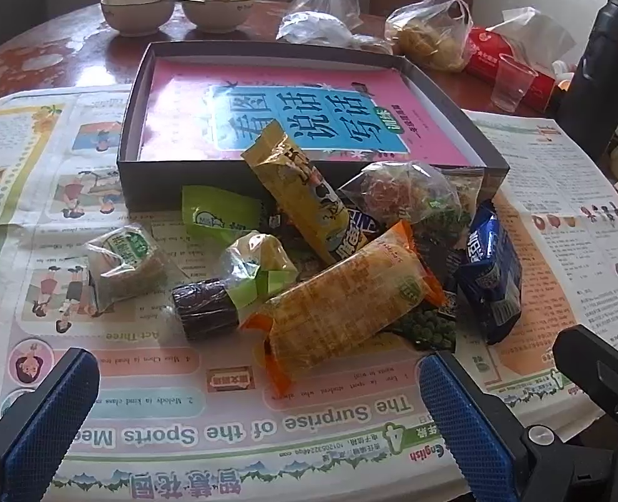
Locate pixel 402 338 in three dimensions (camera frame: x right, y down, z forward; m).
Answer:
(0.055, 0.050, 0.214)

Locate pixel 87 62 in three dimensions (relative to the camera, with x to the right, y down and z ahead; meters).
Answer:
(-0.274, -0.240, 0.385)

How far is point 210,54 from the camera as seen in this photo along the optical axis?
371 mm

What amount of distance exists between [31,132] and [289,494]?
1.151 feet

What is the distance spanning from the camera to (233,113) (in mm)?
319

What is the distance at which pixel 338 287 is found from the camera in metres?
0.18

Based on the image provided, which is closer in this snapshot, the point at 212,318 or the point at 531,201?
the point at 212,318

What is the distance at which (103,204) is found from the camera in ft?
0.77

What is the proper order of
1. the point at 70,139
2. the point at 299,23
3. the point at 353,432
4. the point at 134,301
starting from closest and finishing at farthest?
the point at 353,432, the point at 134,301, the point at 70,139, the point at 299,23

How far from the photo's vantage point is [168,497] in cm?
13.3

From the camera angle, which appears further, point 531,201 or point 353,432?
point 531,201

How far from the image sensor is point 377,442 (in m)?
0.17

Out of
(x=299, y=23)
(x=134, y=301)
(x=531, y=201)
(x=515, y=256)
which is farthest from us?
(x=299, y=23)

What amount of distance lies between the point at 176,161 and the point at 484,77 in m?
0.57

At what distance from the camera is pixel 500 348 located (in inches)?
8.75

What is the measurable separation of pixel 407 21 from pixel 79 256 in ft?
1.86

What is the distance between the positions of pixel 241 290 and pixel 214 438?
0.07m

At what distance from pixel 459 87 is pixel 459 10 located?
0.14 metres

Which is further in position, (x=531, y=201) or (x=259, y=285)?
(x=531, y=201)

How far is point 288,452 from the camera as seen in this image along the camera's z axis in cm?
15.8

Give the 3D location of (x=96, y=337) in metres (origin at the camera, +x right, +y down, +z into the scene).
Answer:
(-0.108, 0.046, 0.173)

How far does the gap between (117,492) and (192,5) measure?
560 mm

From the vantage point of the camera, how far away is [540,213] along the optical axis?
33.2 centimetres
